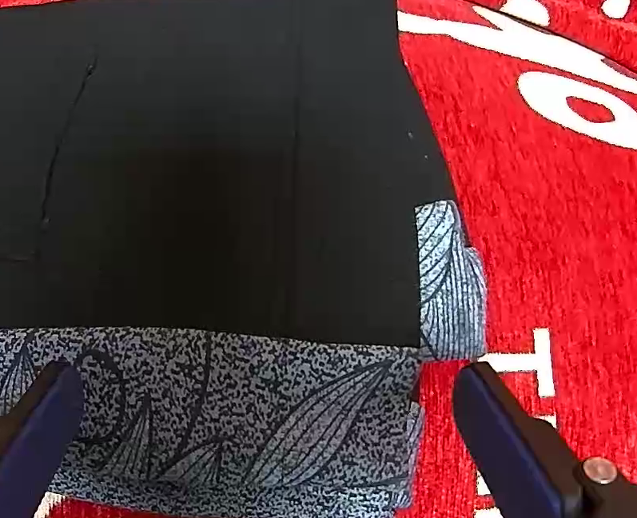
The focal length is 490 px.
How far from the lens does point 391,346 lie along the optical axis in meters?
0.15

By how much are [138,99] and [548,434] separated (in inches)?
6.62

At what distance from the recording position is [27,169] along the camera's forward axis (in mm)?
155

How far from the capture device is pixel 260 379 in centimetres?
13.6

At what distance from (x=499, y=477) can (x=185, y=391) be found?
87mm

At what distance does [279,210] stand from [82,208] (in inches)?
2.66

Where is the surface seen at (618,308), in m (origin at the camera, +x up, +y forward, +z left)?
(-0.029, 0.235, -0.167)

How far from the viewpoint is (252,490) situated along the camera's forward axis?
14.0 centimetres

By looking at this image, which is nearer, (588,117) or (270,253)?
(270,253)

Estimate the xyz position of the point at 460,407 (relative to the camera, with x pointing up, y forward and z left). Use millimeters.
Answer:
(-36, 112, -35)

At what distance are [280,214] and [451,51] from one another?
0.685 feet

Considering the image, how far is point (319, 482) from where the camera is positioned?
0.435 feet

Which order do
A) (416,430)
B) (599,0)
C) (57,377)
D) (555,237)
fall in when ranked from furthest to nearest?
1. (599,0)
2. (555,237)
3. (416,430)
4. (57,377)

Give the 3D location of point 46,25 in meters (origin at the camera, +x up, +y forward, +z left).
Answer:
(0.103, 0.174, 0.118)

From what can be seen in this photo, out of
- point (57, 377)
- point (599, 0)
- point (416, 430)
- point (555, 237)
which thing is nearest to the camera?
point (57, 377)

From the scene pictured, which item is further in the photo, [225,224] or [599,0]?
[599,0]

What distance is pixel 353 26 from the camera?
0.18 m

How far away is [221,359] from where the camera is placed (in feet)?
0.45

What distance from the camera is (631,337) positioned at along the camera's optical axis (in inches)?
9.02

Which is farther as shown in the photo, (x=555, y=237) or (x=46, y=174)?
(x=555, y=237)

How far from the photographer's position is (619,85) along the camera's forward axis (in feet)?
1.07

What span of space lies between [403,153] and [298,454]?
108 mm

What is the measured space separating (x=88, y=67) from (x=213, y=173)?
74 millimetres
